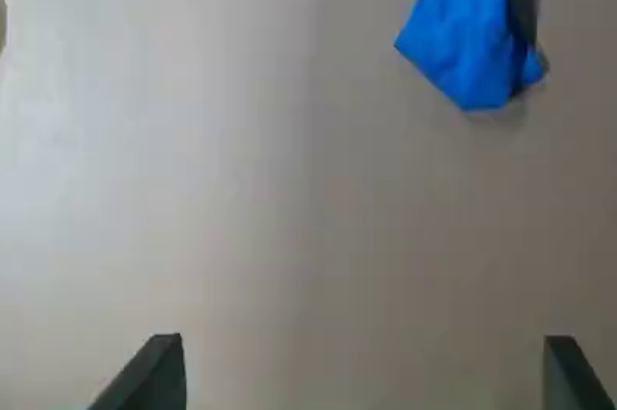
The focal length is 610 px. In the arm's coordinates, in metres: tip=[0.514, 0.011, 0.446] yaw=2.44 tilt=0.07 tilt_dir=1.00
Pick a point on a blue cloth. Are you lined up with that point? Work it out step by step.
Blue cloth: at (459, 36)
Spot straight below the gripper: (389, 100)
Gap right in the picture ≈ 0.063 m
Gap up in the picture ≈ 0.061 m
Picture right, in the arm's axes = (cos(yaw), sin(yaw)) = (cos(2.44), sin(2.44)) = (-0.764, 0.645)
Picture up, in the arm's axes = (-sin(yaw), cos(yaw)) = (-0.645, -0.764)
Move = gap right × picture right + gap up × picture up = 0.063 × (-0.764, 0.645) + 0.061 × (-0.645, -0.764) = (-0.087, -0.006) m
New position = tip + move = (0.514, 0.011) + (-0.087, -0.006) = (0.427, 0.005) m
Distance to move = √((-0.087)² + (-0.006)²) = 0.087 m
Lined up (within 0.02 m)? 0.087 ≥ 0.02, so no
